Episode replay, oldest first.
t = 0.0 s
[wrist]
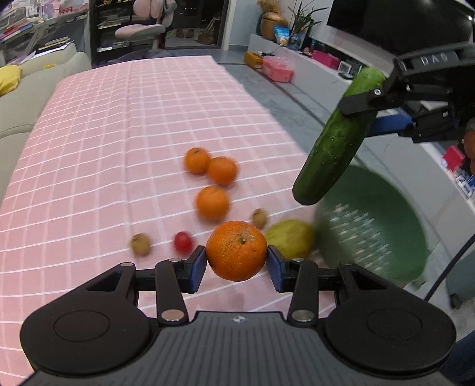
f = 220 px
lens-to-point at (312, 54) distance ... 170.9 cm
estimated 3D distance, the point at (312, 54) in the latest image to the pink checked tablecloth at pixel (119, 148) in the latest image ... 208.3 cm
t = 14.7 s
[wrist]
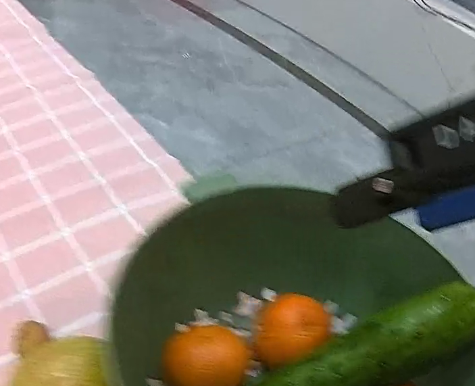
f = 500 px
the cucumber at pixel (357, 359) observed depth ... 22.2 cm
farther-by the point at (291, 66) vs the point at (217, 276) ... 123.1 cm
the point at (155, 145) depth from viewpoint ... 43.4 cm
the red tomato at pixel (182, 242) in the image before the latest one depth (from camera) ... 24.1 cm
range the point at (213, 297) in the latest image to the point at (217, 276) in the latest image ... 1.4 cm
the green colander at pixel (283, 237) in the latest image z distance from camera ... 30.3 cm
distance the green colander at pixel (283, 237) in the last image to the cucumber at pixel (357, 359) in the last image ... 10.0 cm
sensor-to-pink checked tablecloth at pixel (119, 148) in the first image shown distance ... 35.6 cm
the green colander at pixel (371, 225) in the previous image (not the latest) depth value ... 33.0 cm
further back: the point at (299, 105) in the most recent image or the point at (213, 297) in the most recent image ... The point at (299, 105) in the most recent image
